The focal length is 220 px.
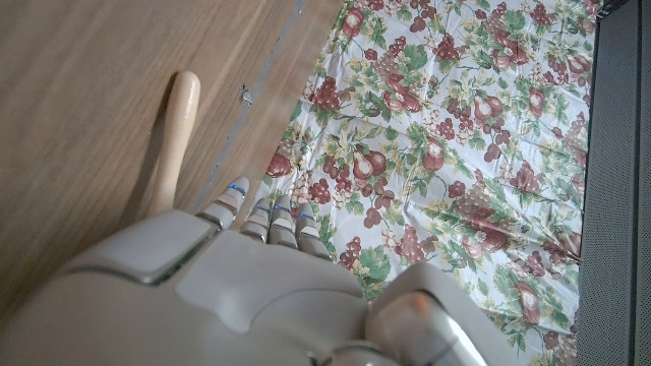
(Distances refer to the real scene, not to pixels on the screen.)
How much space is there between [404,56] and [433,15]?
0.595ft

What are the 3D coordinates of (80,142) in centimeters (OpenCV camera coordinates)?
(-11.7, -2.1, 11.0)

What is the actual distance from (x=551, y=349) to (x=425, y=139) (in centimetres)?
56.5

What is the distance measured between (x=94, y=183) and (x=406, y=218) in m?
0.587

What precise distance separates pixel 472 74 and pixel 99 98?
0.856m

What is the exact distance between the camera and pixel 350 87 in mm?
598

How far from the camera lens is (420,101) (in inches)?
25.71

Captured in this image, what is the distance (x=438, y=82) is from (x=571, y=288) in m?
0.620

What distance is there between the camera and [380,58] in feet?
2.155

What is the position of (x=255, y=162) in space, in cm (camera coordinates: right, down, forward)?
(-11.9, -4.4, 41.1)

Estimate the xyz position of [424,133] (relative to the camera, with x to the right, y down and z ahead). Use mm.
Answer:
(275, -135, 600)

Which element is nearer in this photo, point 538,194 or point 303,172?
point 303,172

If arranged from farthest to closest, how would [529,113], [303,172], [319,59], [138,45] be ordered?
[529,113], [319,59], [303,172], [138,45]

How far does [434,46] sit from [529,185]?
46.5 cm

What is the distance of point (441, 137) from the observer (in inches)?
25.18

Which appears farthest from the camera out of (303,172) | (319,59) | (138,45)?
(319,59)

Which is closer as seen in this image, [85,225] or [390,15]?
[85,225]

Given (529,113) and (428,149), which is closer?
(428,149)

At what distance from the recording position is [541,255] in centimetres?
60.9

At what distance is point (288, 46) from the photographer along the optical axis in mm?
339

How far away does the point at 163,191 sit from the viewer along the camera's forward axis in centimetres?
15.2

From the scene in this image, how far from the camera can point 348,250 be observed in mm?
518

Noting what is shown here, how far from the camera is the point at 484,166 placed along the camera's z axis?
0.640m
